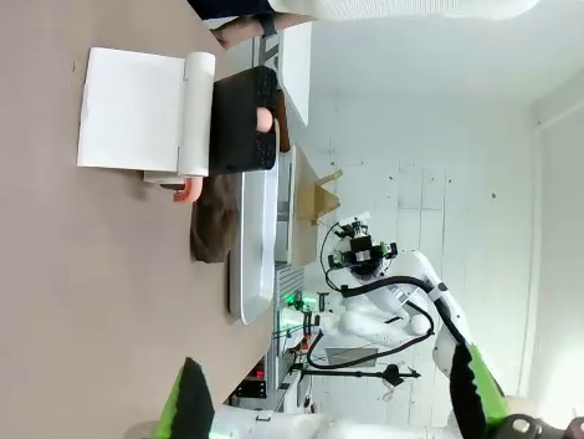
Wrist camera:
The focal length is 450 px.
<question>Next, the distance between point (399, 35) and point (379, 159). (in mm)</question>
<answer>1173 millimeters.</answer>
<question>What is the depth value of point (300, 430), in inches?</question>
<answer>38.7 inches.</answer>
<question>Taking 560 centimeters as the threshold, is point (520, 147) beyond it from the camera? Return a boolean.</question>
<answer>False</answer>
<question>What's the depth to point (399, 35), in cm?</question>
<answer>333.3 centimeters.</answer>
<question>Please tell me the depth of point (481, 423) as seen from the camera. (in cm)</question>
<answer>9.5 centimeters.</answer>
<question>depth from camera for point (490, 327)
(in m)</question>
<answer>3.718 meters.</answer>
